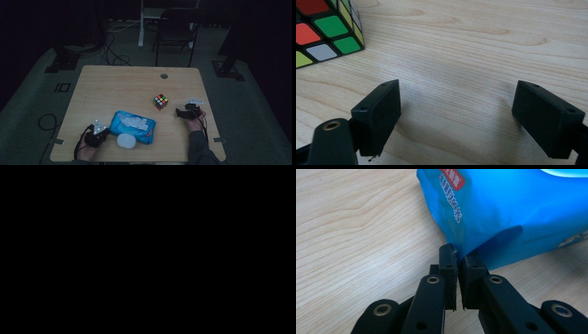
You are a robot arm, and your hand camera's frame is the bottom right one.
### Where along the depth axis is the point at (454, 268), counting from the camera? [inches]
Approximately 3.0 inches.

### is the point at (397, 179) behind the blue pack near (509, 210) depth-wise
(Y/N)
Y.

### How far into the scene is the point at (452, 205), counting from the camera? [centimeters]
Approximately 9.6 centimeters.

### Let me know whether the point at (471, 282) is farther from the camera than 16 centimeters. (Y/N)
N.

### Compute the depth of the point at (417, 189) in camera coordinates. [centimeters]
Approximately 16.7 centimeters.

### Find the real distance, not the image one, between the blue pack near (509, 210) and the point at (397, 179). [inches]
Approximately 5.6 inches.

